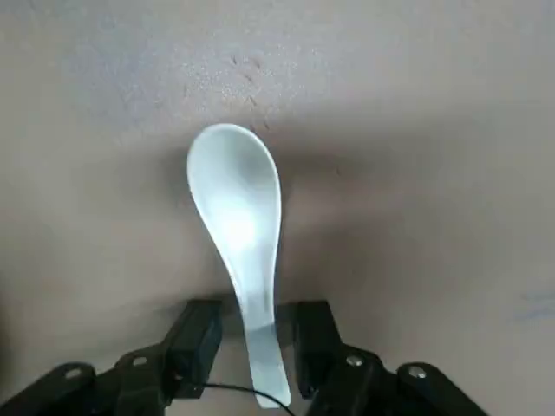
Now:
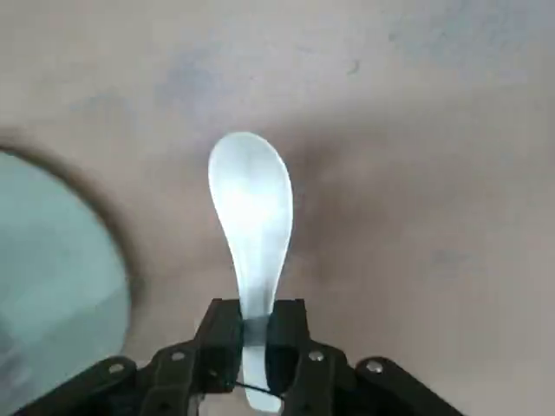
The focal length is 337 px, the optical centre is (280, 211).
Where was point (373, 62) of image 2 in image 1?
out of view
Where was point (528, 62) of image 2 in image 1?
out of view
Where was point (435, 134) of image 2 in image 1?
out of view
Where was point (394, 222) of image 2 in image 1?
[471, 240]
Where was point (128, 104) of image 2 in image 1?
out of view
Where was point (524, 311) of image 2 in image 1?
out of view
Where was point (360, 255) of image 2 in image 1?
[405, 301]
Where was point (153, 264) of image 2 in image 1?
[20, 315]
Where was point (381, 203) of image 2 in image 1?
[450, 204]
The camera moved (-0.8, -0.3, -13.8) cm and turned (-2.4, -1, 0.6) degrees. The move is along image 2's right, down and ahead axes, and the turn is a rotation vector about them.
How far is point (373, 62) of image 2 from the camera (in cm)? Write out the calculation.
Same point in image 1: out of view, so can't triangulate
Depth ≈ 25.1 cm
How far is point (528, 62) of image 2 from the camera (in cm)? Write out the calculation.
Same point in image 1: out of view, so can't triangulate
Depth ≈ 24.9 cm
